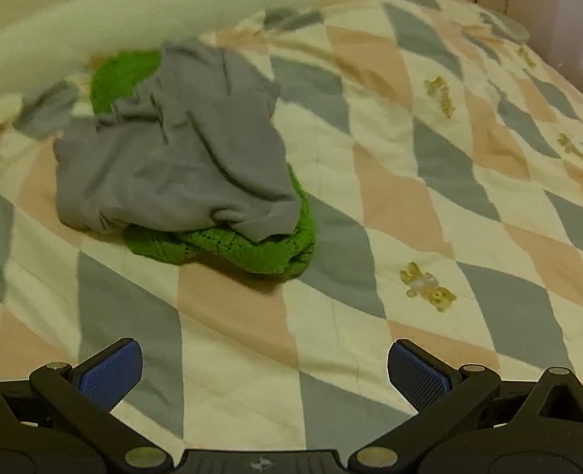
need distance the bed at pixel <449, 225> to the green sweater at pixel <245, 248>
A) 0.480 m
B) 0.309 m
B
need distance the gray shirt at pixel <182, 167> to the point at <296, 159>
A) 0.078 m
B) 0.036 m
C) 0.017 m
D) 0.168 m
D
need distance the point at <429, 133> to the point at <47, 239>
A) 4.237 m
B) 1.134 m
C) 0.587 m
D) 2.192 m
C
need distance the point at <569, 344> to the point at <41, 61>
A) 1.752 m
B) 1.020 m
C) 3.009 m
B
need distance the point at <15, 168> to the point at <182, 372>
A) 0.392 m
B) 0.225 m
A
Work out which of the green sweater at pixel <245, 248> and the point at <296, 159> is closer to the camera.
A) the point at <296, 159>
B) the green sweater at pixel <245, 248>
B
